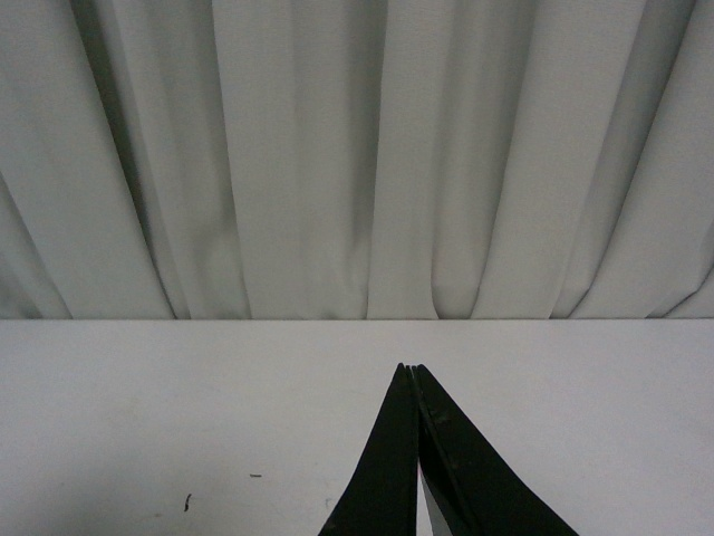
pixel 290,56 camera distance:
14.4 inches.
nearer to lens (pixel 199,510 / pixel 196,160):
Pixel 199,510.
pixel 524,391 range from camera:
18.0 inches.
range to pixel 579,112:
15.1 inches.
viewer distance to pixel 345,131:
16.1 inches.
